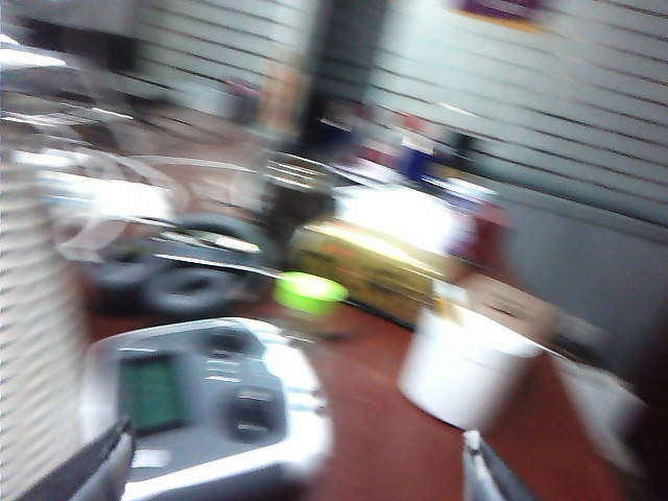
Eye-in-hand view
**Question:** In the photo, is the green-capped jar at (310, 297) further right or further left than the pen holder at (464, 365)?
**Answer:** Left.

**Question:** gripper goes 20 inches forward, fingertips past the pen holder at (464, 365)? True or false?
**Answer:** True.

